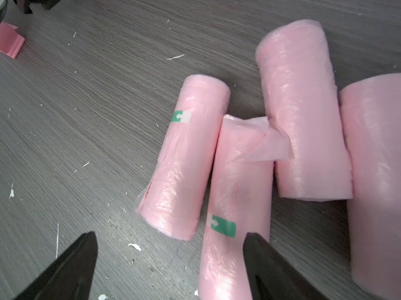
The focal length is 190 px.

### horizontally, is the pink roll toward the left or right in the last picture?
right

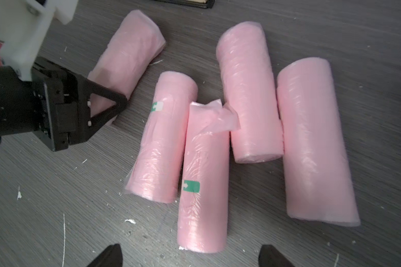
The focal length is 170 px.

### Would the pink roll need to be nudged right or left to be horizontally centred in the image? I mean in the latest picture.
left

